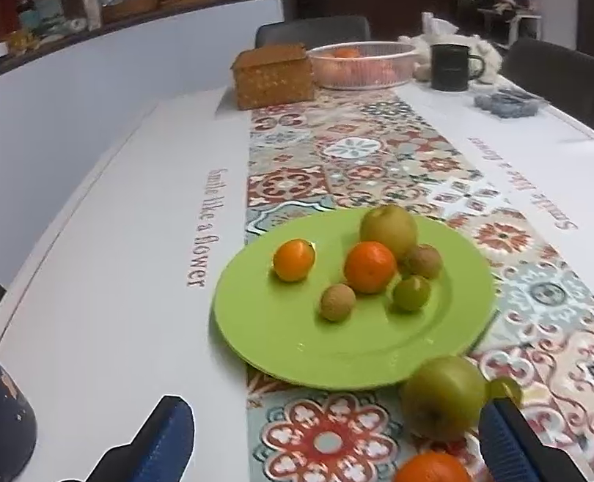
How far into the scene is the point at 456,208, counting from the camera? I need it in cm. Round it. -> 46
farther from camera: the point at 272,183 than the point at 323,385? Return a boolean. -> True
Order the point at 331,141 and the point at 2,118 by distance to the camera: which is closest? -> point at 331,141
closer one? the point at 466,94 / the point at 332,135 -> point at 332,135
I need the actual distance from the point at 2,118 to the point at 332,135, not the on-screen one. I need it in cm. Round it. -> 106
